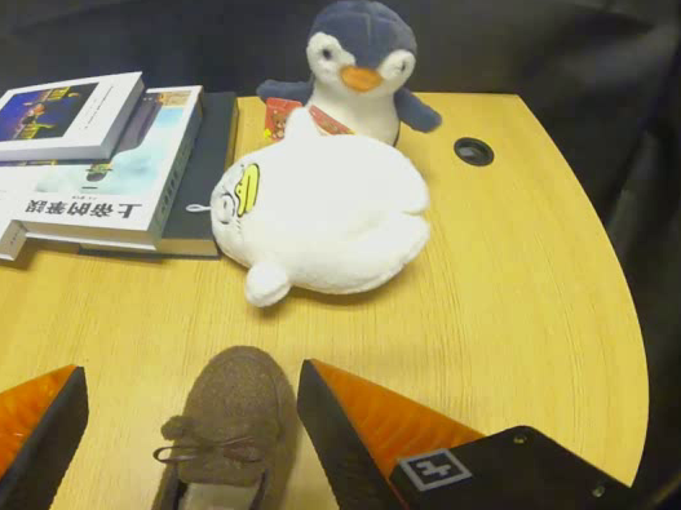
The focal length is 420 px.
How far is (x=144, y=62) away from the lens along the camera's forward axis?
0.557 m

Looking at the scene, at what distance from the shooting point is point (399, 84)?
356mm

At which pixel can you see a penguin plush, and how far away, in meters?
(361,67), 0.328 meters

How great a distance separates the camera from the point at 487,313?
0.393 m

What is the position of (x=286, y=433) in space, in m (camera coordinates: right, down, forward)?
(-0.032, 0.163, 0.312)

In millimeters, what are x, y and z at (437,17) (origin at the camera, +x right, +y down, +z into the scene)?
(170, -371, 514)

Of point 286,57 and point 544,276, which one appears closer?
point 544,276

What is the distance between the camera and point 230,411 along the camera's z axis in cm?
26.4

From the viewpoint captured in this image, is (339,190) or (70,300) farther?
(70,300)

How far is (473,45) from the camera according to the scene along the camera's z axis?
1.806 feet

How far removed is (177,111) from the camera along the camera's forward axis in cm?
44.7

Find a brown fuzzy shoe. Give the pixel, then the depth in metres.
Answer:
[219, 464], 0.233 metres

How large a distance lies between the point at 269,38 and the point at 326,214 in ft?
1.329

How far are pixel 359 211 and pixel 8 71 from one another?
705 millimetres

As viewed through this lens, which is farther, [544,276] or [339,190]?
[544,276]

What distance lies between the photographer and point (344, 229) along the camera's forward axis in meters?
0.324

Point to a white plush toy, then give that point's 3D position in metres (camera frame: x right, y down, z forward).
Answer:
(324, 222), at (-0.011, -0.028, 0.322)

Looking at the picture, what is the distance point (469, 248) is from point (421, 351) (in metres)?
0.138

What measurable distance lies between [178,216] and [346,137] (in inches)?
7.35

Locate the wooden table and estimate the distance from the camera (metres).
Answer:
(518, 345), 0.373 metres

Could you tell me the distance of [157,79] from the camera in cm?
58.8
